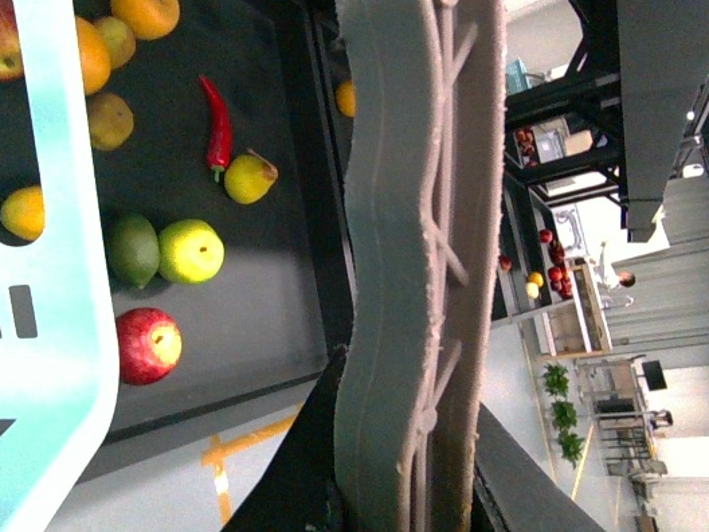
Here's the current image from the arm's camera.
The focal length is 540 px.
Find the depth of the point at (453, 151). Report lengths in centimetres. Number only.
6.9
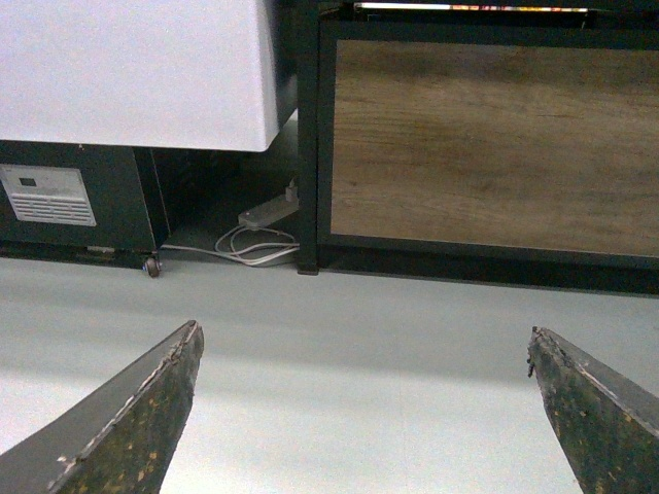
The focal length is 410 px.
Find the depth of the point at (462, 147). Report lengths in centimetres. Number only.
78.4
